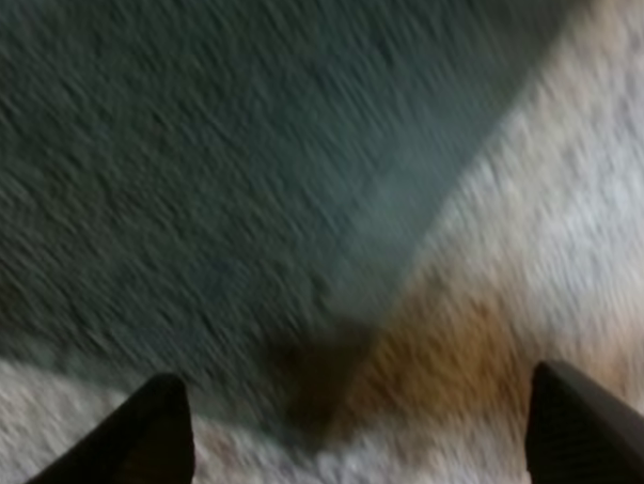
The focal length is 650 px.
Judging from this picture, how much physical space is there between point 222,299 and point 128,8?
5.5 centimetres

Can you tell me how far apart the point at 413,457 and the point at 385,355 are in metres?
0.02

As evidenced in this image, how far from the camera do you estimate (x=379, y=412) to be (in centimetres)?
13.5

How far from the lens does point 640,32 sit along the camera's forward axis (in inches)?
4.74

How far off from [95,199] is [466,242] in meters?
0.07

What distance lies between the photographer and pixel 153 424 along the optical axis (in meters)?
0.09

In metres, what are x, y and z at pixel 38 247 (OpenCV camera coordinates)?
(-0.052, 0.001, 0.122)

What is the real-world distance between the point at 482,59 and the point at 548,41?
12mm

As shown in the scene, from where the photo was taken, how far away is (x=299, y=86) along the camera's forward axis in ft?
0.39

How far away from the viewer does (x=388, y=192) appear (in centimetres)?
12.6

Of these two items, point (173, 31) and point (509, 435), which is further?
point (509, 435)

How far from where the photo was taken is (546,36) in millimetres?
120

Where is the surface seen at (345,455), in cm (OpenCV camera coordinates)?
(0.5, 4.5, 13.7)

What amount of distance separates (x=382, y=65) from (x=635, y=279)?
0.07m

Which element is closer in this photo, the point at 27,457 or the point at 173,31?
the point at 173,31

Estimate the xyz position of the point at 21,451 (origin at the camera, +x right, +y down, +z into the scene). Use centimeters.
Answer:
(-6.2, 4.3, 13.5)

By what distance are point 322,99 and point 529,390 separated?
0.07 metres

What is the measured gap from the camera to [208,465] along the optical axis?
0.445 ft

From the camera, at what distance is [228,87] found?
4.61 inches

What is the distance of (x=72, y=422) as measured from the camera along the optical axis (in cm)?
13.3
